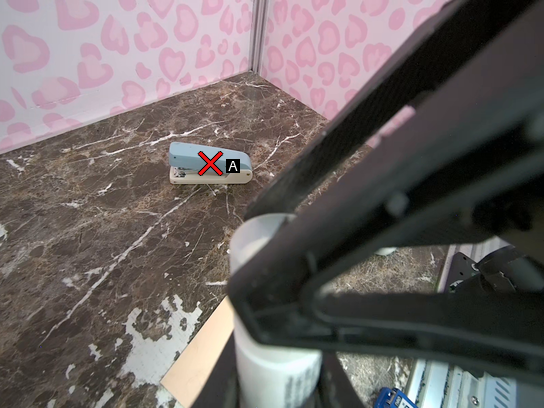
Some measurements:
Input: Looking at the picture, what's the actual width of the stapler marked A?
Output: roughly 0.07 metres
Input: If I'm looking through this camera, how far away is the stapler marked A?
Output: roughly 0.41 metres
